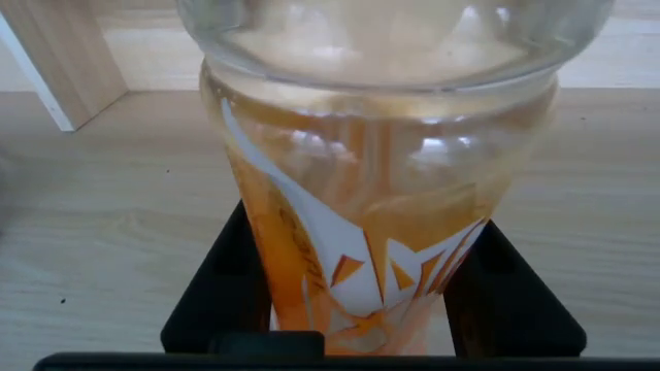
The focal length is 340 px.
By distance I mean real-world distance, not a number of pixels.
> Length of the straight line joining pixel (112, 226) and pixel (120, 213)? Tell me briefly.
They're about 1.2cm apart.
> Depth of pixel (616, 76) from the viewer? Tell me briefly.
Depth: 35.8cm.
> How much farther into the scene does pixel (11, 88) lie than pixel (30, 147)? Tell me briefly.
Roughly 9.3cm farther from the camera.
> Pixel (120, 213) is how far from the camera? Tell me briefly.
Roughly 25.4cm.
